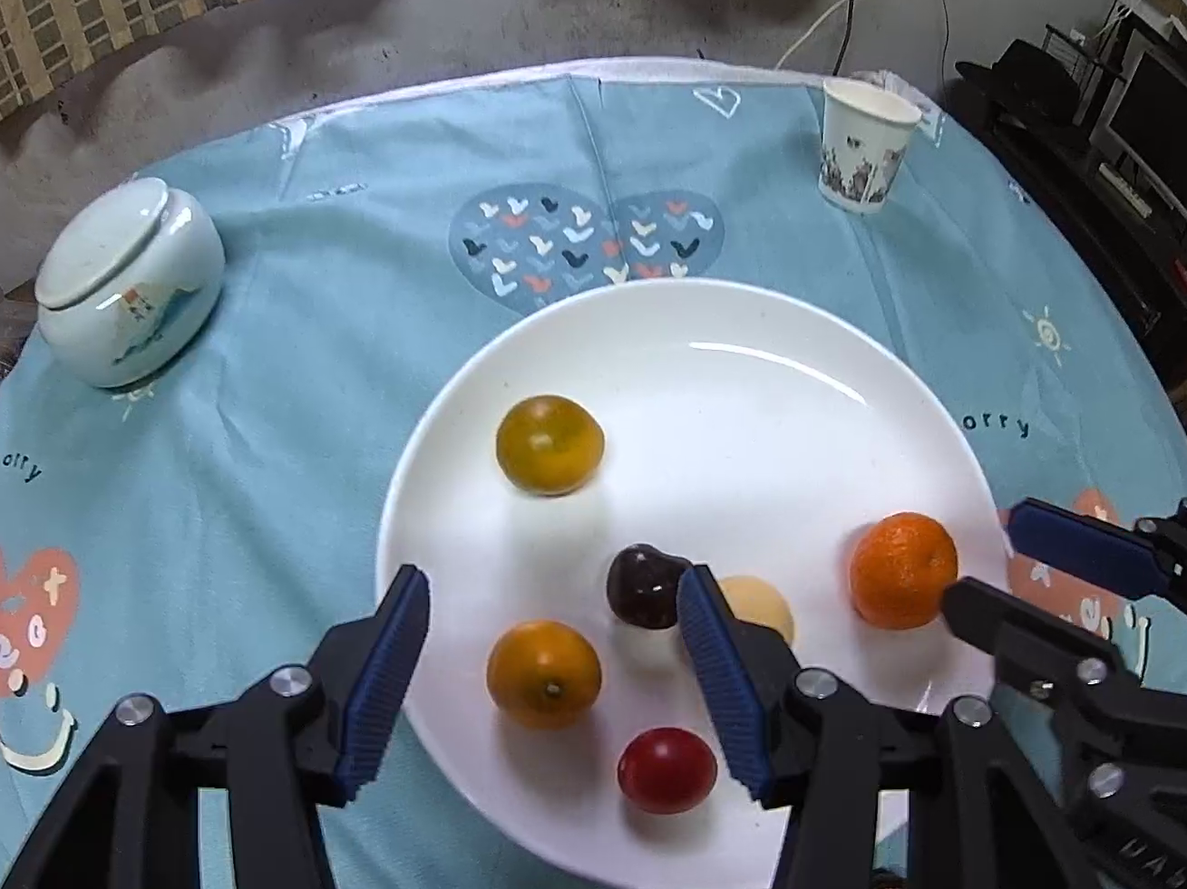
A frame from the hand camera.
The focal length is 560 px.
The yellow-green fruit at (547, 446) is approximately 1.6 in in width.
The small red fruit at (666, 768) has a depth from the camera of 5.9 in.
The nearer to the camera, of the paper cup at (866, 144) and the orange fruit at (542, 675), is the orange fruit.
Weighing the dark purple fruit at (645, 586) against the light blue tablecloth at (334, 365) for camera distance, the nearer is the dark purple fruit.
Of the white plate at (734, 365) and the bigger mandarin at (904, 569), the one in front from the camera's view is the bigger mandarin.
